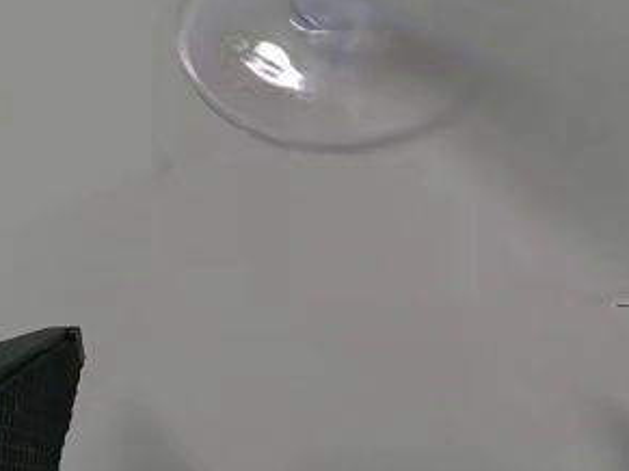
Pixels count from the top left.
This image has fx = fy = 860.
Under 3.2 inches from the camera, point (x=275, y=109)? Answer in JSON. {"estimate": false}
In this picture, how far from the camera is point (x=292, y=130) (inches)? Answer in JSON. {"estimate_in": 7.0}
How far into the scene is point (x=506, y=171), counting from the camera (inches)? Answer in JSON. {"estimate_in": 6.8}
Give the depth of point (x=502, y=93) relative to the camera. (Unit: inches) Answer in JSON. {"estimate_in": 7.3}
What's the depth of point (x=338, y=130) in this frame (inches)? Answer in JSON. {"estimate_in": 7.0}
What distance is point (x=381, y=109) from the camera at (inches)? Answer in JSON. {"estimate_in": 7.2}
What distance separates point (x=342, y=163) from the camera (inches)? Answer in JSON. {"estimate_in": 6.8}
